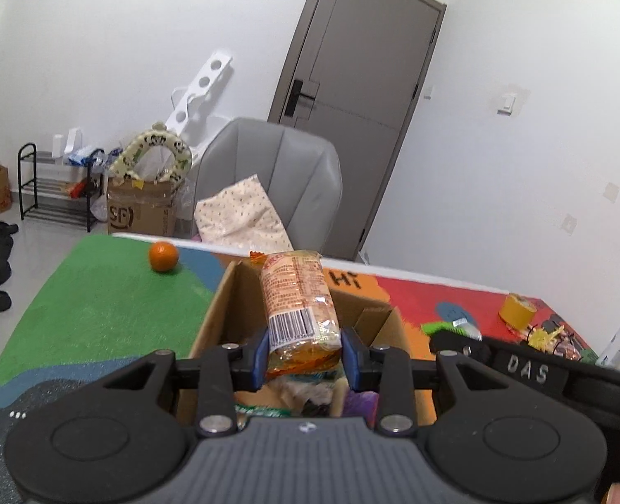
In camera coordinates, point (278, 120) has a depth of 169.2 cm.
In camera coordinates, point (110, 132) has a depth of 147.3 cm.
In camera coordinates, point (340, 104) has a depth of 170.8 cm.
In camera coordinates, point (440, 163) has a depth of 148.3 cm.
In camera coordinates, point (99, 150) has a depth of 141.9 cm.
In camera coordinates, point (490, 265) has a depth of 107.8 cm.
